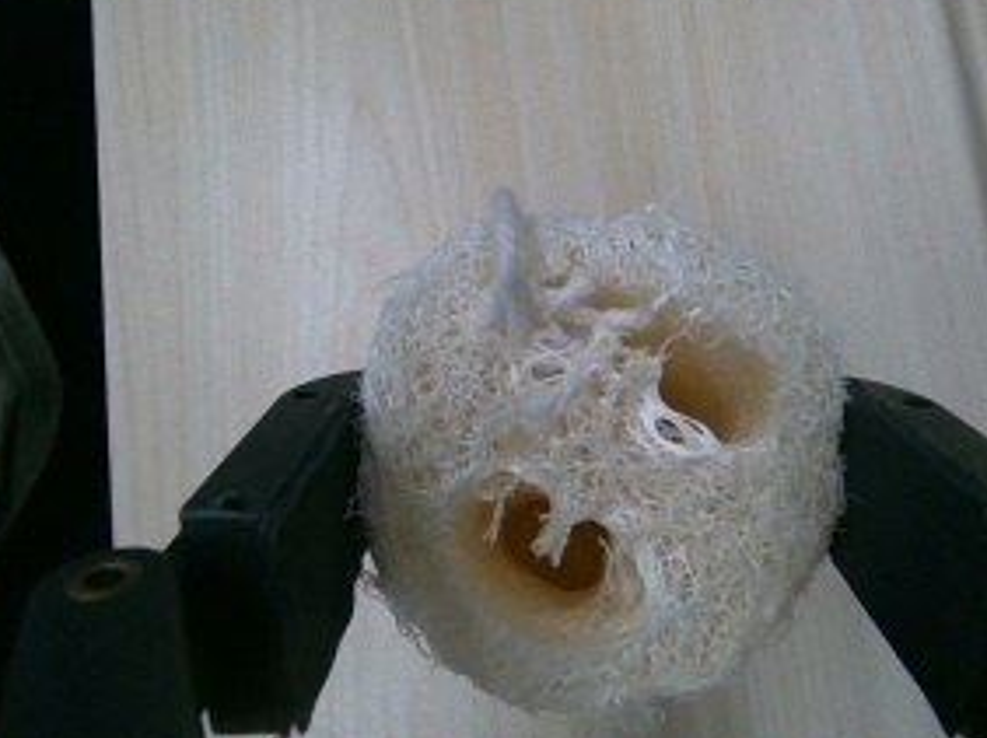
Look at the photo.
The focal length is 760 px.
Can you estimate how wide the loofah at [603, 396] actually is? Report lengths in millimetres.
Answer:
50 mm.
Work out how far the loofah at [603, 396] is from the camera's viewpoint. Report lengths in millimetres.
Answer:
75 mm.
